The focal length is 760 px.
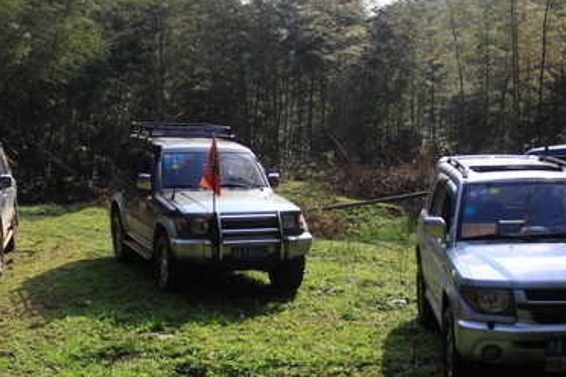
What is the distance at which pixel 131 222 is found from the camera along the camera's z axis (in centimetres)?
951

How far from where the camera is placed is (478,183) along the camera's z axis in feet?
19.5

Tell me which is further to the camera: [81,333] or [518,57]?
[518,57]

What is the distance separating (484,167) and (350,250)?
20.7ft

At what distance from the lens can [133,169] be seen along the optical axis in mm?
9787

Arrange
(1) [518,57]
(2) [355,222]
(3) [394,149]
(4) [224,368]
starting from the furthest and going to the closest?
(3) [394,149]
(1) [518,57]
(2) [355,222]
(4) [224,368]

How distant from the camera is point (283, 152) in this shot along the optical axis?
22.9 m

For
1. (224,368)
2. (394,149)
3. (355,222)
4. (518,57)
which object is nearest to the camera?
(224,368)

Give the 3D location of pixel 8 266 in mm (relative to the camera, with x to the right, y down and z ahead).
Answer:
(-3612, 1030, 10054)

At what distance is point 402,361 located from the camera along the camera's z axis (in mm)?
5944

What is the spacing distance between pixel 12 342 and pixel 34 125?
50.8ft

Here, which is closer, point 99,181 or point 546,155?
point 546,155

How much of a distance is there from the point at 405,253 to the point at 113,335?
7074 millimetres

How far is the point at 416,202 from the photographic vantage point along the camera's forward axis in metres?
17.4

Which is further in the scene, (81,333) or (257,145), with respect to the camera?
(257,145)

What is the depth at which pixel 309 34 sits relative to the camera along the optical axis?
20.2 m

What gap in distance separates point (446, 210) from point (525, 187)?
0.69 metres

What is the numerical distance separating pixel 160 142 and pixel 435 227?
15.0ft

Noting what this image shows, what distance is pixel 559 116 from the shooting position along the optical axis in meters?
24.2

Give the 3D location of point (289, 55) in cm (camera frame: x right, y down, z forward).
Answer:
(20, -379, 2154)

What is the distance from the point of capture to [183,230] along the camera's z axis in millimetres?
7717

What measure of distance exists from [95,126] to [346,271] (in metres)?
13.7

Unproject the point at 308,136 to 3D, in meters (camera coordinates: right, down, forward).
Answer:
(0.78, -1.62, 23.30)
